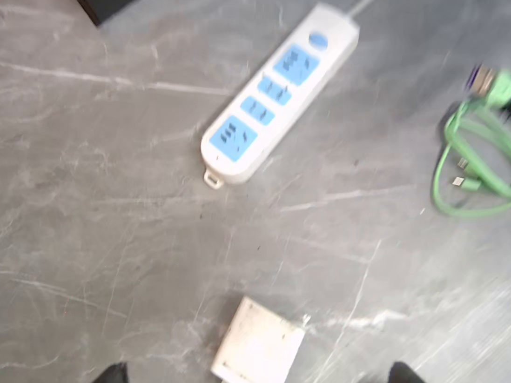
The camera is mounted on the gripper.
[INFO] more remote of the white charger block @ (x=260, y=343) and the power strip @ (x=257, y=118): The power strip.
[INFO] longest extent of the power strip @ (x=257, y=118): 20.3 centimeters.
[INFO] the power strip @ (x=257, y=118) width (real): 5.6 centimeters.
[INFO] 3D dist the power strip @ (x=257, y=118) to the white charger block @ (x=260, y=343): 17.6 centimeters.
